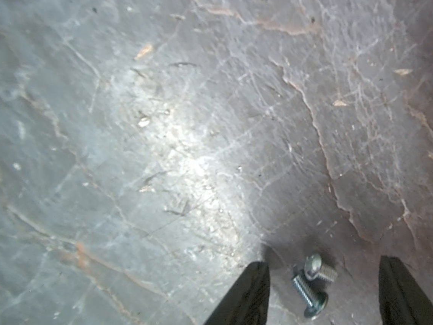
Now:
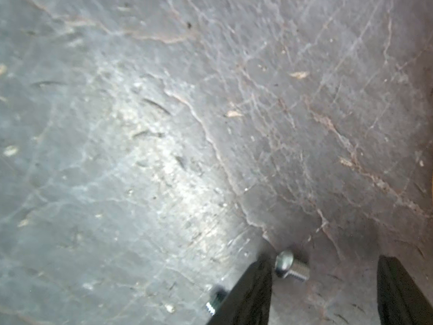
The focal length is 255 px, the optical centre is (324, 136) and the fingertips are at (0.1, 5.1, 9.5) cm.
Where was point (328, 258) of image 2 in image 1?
[404, 246]
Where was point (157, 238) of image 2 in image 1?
[256, 213]
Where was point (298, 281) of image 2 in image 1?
[373, 266]
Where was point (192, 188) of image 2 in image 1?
[293, 170]
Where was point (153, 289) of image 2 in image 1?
[245, 261]
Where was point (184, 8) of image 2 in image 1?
[311, 4]
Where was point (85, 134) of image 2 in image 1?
[209, 112]
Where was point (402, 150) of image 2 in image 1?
out of view
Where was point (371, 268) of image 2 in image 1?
out of view
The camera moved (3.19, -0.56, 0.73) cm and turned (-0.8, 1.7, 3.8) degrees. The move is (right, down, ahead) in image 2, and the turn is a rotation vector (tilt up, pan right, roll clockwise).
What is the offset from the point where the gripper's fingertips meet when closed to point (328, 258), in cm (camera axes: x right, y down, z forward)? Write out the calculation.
Same point in image 1: (404, 246)
Lens distortion: small
Corrected for the turn = (404, 246) rotated by (0.8, -1.7, -3.8) degrees = (402, 236)
Parallax in x = 402 - 328 = 74 px
Pixels from centre = 402 - 324 = 78 px
Depth = (focal length × move right - pixels from centre × move ahead) / parallax = (255 × 3.19 - 78 × 0.73) / 74 = (813.45 - 56.94) / 74 = 756.51 / 74 = 10.2 cm
Right of the camera ≈ 0.1 cm
Down from the camera ≈ 4.6 cm
From the fingertips = (right, down, depth) - fingertips = (0.1, 4.6, 10.2) - (0.1, 5.1, 9.5) = (0.0, -0.5, 0.7) cm
Between the fingers? maybe
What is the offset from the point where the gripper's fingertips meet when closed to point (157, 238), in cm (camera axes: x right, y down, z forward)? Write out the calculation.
Same point in image 1: (256, 213)
Lens distortion: small
Corrected for the turn = (256, 213) rotated by (0.8, -1.7, -3.8) degrees = (253, 214)
Parallax in x = 253 - 157 = 96 px
Pixels from centre = 253 - 324 = -71 px
Depth = (focal length × move right - pixels from centre × move ahead) / parallax = (255 × 3.19 - (-71) × 0.73) / 96 = (813.45 - (-51.83)) / 96 = 865.28 / 96 = 9.0 cm
Right of the camera ≈ -5.9 cm
Down from the camera ≈ 3.4 cm
From the fingertips = (right, down, depth) - fingertips = (-5.9, 3.4, 9.0) - (0.1, 5.1, 9.5) = (-6.0, -1.7, -0.5) cm
Between the fingers? no
